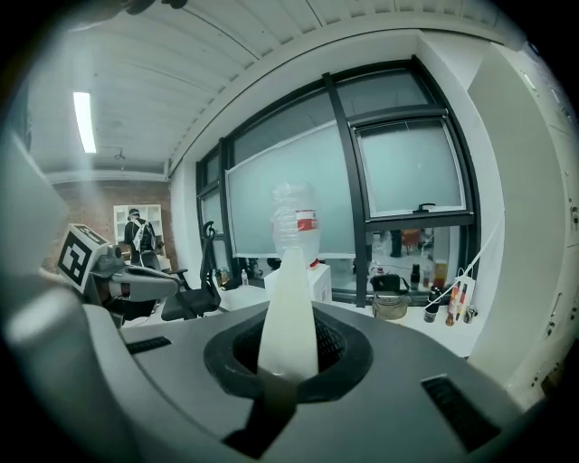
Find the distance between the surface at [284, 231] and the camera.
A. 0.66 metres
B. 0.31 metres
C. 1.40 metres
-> A
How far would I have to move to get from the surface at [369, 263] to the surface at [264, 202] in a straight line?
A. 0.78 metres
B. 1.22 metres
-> B
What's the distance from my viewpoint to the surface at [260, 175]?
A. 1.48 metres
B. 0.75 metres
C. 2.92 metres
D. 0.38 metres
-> A
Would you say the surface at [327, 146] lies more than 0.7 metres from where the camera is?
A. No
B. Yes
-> B
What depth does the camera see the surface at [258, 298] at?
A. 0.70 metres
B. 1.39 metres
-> B
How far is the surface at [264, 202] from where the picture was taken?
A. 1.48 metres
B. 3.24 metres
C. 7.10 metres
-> A
